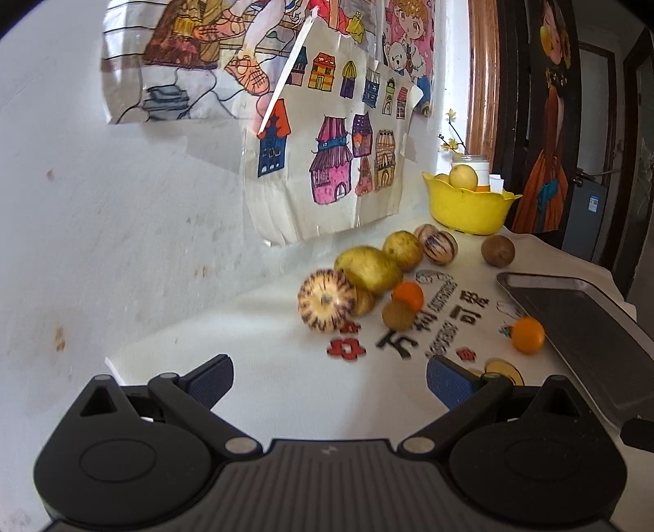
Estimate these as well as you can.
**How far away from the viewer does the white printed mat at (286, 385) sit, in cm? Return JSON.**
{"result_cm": 20.0}

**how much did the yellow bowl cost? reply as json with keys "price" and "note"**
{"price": null, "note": "can't tell the price from a photo"}

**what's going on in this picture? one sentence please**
a black gripper is facing a white printed surface with assorted fruit, a yellow bowl and a dark tray on it, next to a wall with colorful drawings.

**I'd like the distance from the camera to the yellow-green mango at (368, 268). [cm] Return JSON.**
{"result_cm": 28.6}

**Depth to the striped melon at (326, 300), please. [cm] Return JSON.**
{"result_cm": 23.7}

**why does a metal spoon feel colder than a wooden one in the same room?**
metal conducts heat away from your hand faster than wood does.

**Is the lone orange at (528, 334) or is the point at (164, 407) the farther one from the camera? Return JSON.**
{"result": "lone orange at (528, 334)"}

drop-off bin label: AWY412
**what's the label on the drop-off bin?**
it's AWY412

